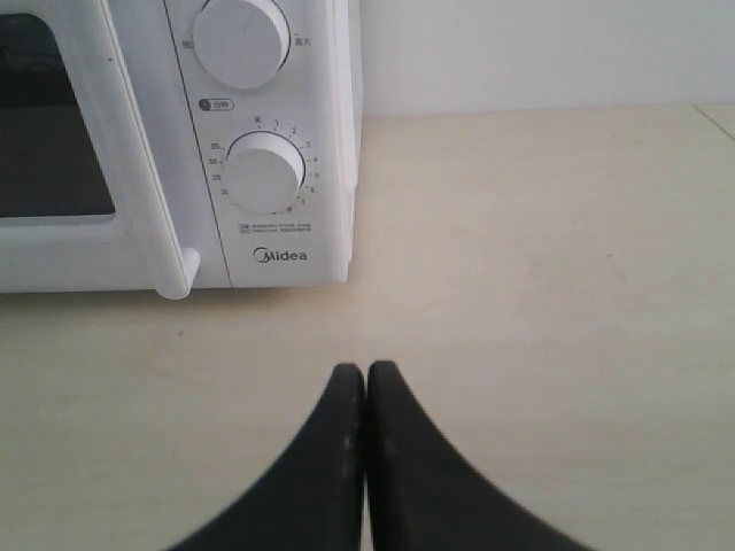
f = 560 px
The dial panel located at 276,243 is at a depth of 36.4 centimetres.
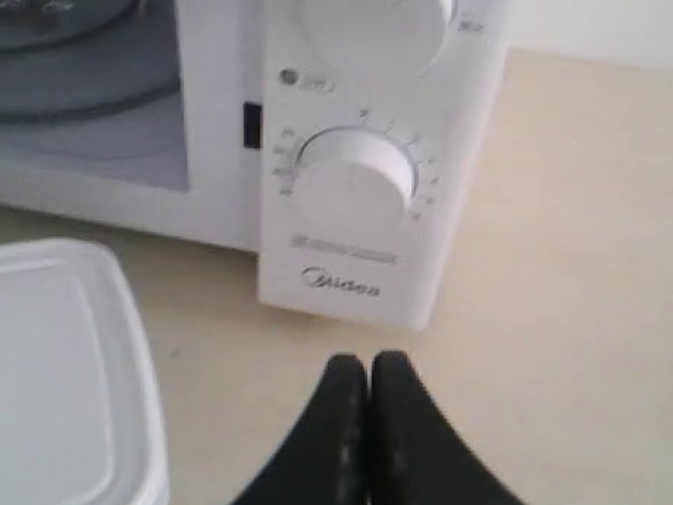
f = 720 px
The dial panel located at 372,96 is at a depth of 24.6 centimetres.
